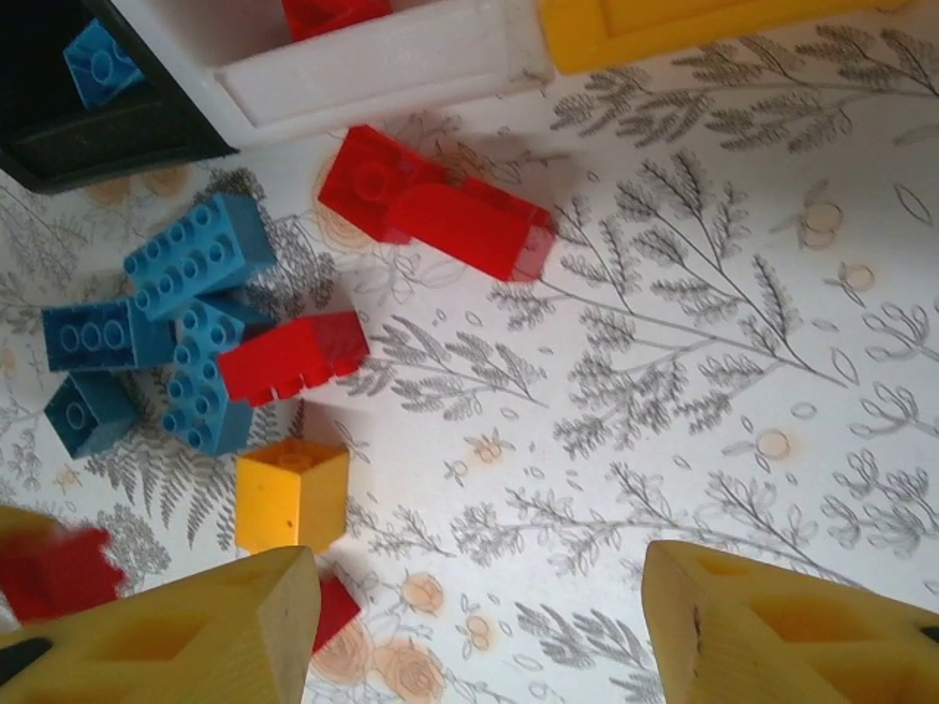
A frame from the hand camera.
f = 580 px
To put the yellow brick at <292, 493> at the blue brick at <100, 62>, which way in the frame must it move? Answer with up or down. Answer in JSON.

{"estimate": "up"}

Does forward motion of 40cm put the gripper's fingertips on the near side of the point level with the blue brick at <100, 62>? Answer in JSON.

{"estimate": false}

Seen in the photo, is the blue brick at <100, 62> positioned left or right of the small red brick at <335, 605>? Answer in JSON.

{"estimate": "left"}

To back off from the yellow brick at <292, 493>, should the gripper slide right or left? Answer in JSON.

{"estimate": "right"}

